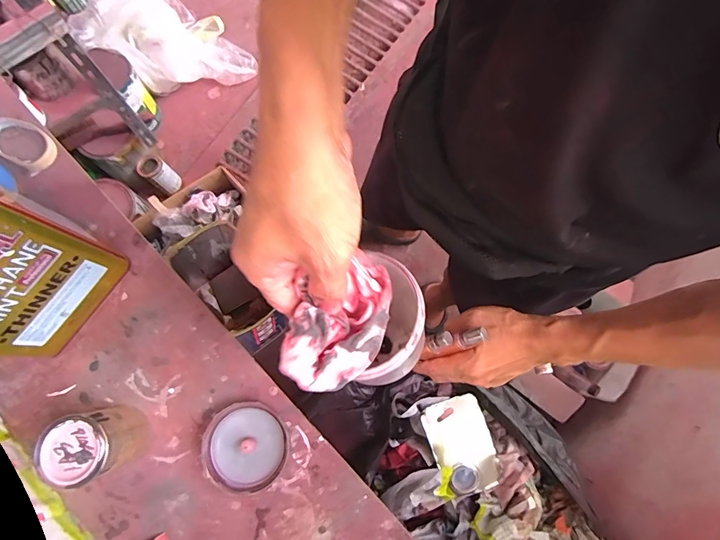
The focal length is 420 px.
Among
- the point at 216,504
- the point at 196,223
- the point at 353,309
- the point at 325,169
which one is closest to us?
the point at 325,169

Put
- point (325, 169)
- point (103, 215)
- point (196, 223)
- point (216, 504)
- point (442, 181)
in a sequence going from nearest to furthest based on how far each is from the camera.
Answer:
point (325, 169) → point (442, 181) → point (216, 504) → point (103, 215) → point (196, 223)

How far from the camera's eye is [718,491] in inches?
27.02

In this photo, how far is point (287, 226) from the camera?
22.0 centimetres

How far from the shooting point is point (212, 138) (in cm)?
136.2

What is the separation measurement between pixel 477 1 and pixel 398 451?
67.8 centimetres

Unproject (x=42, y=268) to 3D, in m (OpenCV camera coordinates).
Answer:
(-0.337, -0.001, 0.443)

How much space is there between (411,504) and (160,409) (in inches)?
16.07

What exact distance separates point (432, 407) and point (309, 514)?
266 millimetres

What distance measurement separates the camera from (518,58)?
238mm

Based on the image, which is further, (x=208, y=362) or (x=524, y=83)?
(x=208, y=362)

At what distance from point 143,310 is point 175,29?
116.1 cm

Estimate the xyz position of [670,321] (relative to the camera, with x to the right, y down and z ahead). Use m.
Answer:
(0.268, 0.044, 0.360)

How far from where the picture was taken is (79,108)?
0.918m

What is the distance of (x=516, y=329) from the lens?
43.5 cm

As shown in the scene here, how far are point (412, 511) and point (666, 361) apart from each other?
465 mm

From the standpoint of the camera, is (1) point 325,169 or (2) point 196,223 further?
(2) point 196,223

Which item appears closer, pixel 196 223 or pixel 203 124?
pixel 196 223

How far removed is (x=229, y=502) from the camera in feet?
1.727

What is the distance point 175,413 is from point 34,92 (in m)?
0.805

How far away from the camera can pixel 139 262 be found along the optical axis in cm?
59.3

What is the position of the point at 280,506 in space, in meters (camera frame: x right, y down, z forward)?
(-0.100, 0.299, 0.528)

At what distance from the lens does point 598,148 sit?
25.6cm
